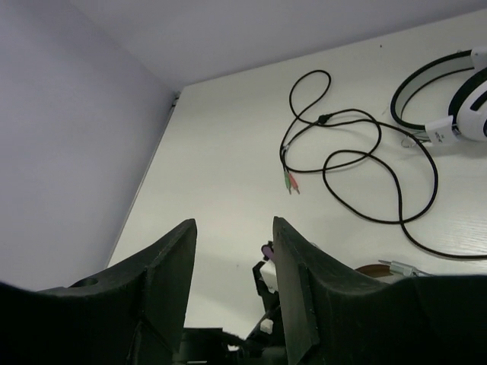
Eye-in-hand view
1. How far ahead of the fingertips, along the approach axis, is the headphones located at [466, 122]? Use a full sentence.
Projected onto the approach axis, the distance from the fingertips to the headphones located at [466, 122] comes to 0.219 m.
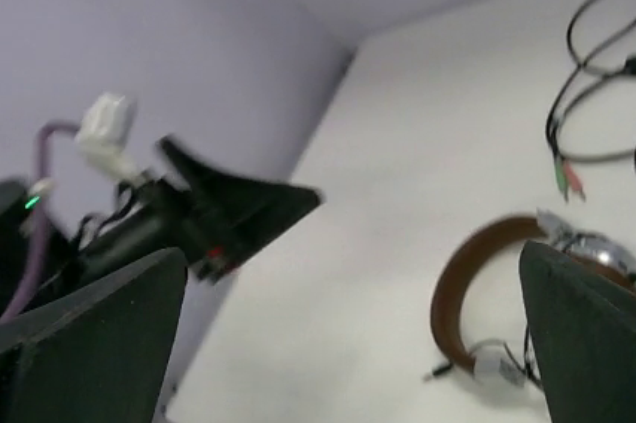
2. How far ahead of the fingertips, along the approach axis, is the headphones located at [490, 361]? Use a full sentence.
Projected onto the approach axis, the distance from the fingertips to the headphones located at [490, 361] comes to 0.114 m.
